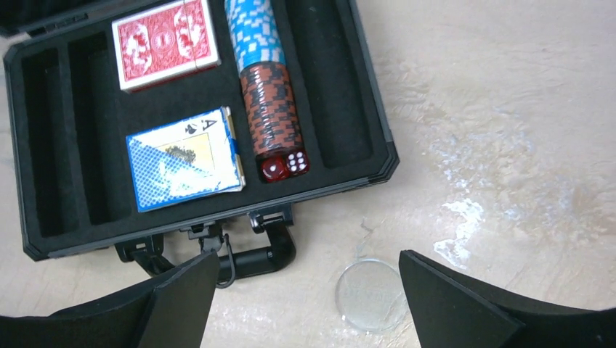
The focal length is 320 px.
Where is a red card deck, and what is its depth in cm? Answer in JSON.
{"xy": [165, 43], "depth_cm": 26.7}
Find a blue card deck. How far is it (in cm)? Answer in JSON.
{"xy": [182, 160], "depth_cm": 25.1}
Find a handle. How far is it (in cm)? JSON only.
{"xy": [255, 255], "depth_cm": 27.7}
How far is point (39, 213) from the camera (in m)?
0.281
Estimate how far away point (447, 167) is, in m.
0.282
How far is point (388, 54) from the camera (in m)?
0.299
